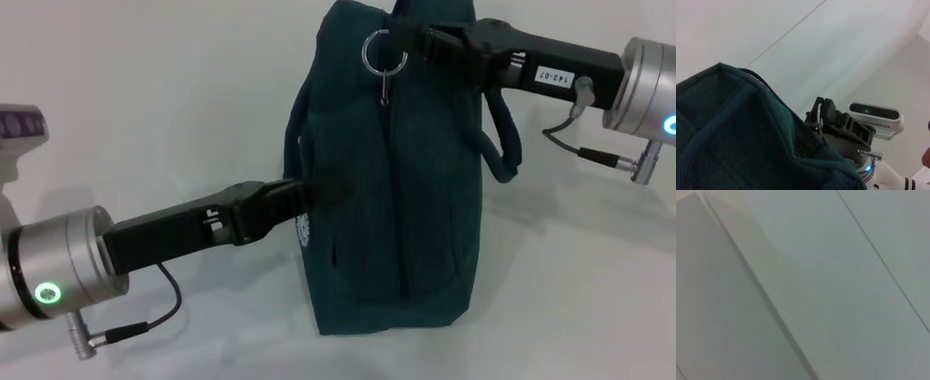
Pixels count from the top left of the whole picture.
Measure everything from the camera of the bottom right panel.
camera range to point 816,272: 87.2 centimeters.
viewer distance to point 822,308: 93.5 centimeters.
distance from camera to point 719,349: 136.0 centimeters.
